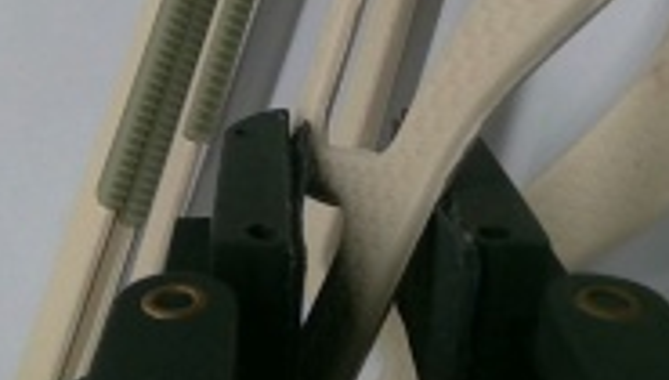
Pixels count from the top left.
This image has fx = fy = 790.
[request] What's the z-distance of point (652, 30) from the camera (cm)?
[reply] approx. 12.5 cm
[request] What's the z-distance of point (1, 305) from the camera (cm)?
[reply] approx. 18.9 cm
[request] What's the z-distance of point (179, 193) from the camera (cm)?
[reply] approx. 16.6 cm
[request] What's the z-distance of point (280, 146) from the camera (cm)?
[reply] approx. 9.6 cm
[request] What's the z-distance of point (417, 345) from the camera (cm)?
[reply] approx. 9.0 cm
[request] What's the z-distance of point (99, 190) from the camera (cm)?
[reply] approx. 17.2 cm
